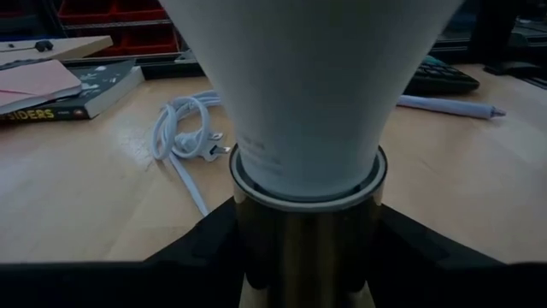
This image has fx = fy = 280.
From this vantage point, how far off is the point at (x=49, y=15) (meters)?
2.350
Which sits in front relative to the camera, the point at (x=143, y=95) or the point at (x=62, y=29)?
point at (x=143, y=95)
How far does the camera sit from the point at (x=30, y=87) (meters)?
0.307
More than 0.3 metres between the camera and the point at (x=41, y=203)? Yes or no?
no
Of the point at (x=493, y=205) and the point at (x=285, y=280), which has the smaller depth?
point at (x=285, y=280)
